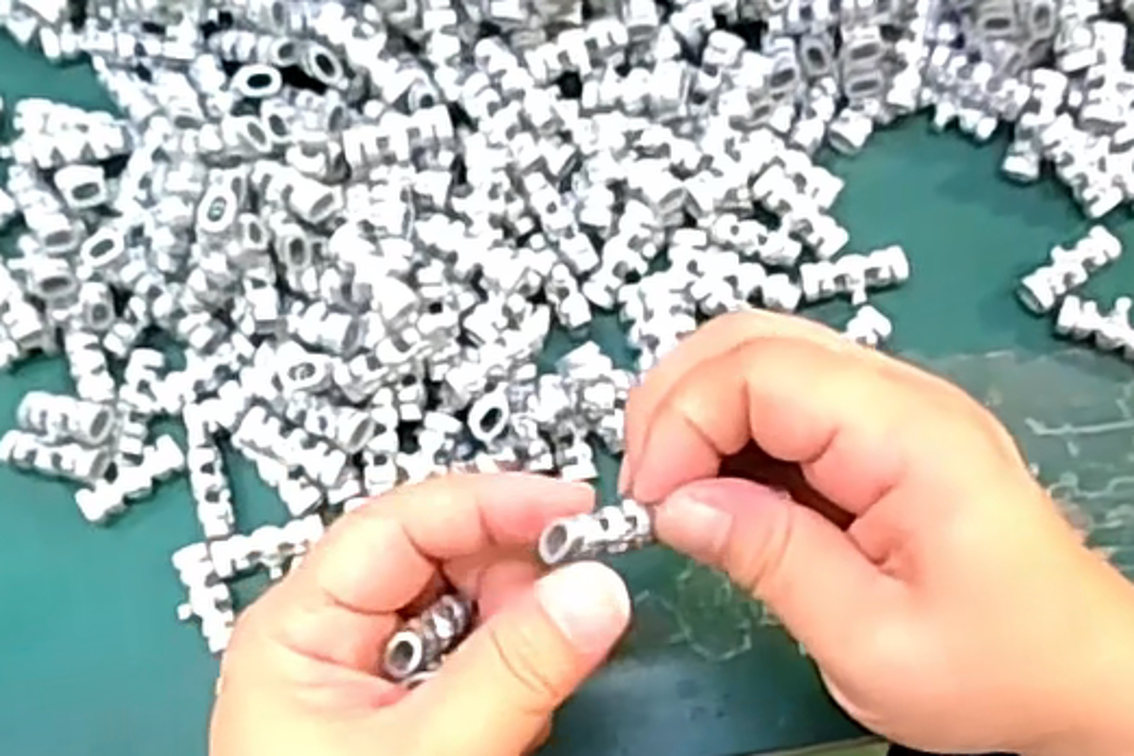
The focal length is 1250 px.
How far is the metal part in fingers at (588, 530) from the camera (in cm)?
25.2
